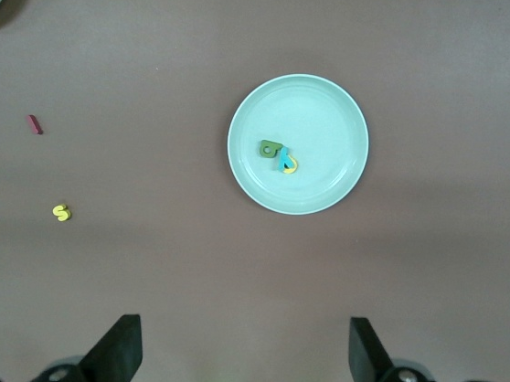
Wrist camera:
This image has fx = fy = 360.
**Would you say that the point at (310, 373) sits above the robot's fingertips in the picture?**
Nope.

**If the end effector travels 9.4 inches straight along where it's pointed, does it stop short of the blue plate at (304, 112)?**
Yep

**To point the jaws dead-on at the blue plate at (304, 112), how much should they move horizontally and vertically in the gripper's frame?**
The gripper should go 2.4 inches right and 5.4 inches up.

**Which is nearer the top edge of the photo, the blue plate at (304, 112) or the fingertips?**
The blue plate at (304, 112) is closer to the top edge than the fingertips.

